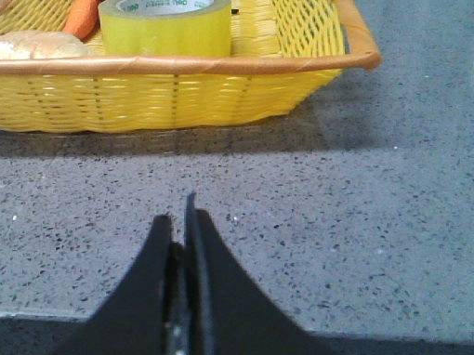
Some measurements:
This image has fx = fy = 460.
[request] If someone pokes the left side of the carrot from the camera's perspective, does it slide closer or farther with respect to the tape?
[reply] Closer.
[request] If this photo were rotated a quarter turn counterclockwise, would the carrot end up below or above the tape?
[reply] Below.
